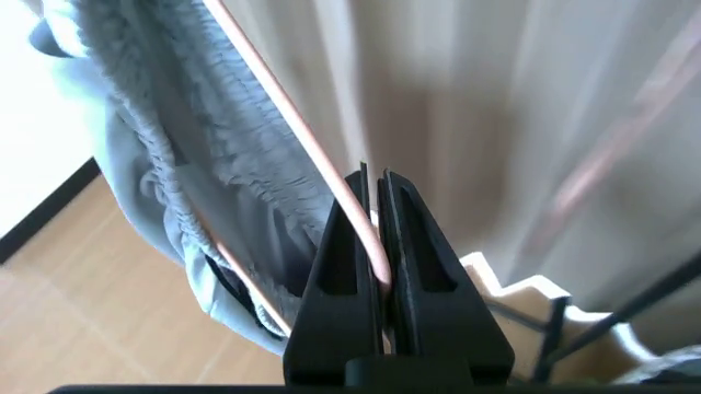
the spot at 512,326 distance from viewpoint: 101.4 cm
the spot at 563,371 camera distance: 89.0 cm
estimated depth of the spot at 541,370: 91.5 cm
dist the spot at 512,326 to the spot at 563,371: 16.1 cm
